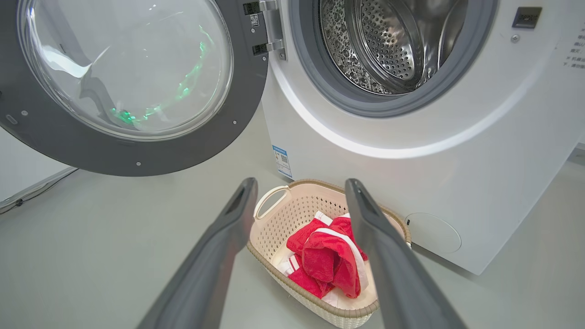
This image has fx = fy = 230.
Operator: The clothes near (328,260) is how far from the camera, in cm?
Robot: It's 38.8 cm away.
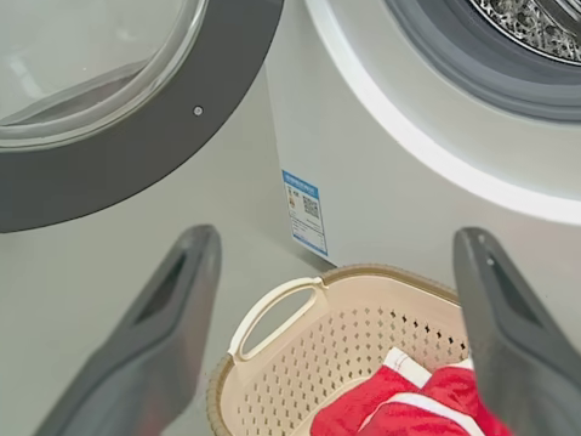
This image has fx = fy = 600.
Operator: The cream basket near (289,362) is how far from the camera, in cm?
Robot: It's 53.6 cm away.
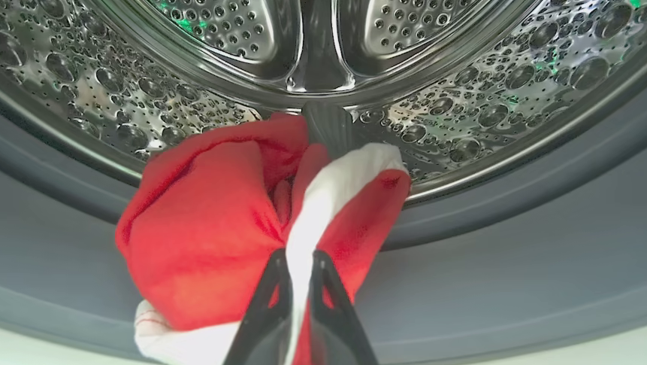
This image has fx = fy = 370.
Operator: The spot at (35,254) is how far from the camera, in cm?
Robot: It's 13.4 cm away.
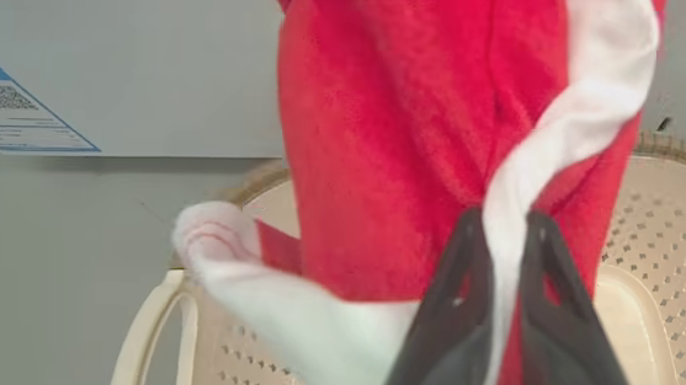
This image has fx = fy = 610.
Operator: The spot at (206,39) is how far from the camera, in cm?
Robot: It's 29.9 cm away.
